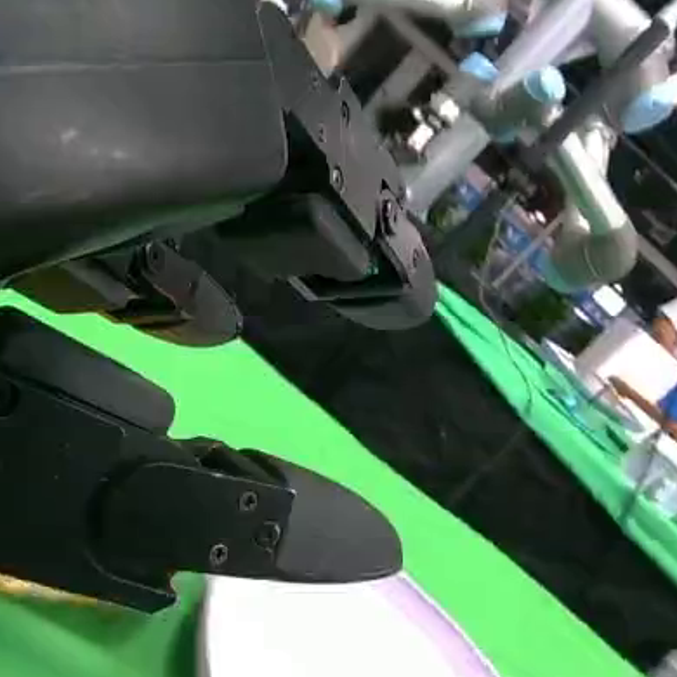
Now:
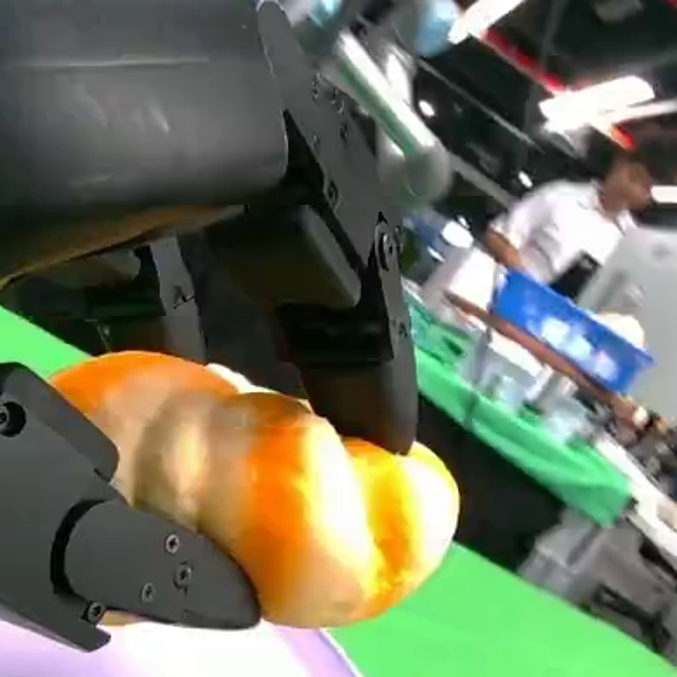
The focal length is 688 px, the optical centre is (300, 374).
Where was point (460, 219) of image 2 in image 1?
[620, 288]
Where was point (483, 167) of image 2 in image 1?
[655, 238]
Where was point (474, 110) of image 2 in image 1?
[657, 179]
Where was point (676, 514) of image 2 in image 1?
out of view
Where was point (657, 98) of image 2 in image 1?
out of view
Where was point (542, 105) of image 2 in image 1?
out of view
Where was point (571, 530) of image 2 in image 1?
out of view
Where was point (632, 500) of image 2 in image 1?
out of view
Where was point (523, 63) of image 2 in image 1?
out of view
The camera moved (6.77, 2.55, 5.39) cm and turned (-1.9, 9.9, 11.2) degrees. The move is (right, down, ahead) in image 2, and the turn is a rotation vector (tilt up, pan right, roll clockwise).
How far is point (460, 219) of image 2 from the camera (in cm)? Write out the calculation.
Same point in image 1: (620, 288)
Lens distortion: small
Corrected for the turn = (620, 288) rotated by (1.9, -9.9, -11.2) degrees = (464, 224)
Shift in y = 224 - 219 = 5 px, too small to triangulate
Estimated depth ≈ 600.4 cm
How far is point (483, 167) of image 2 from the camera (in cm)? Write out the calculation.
Same point in image 1: (655, 238)
Lens distortion: small
Corrected for the turn = (655, 238) rotated by (1.9, -9.9, -11.2) degrees = (486, 172)
Shift in y = 172 - 167 = 5 px, too small to triangulate
Estimated depth ≈ 580.1 cm
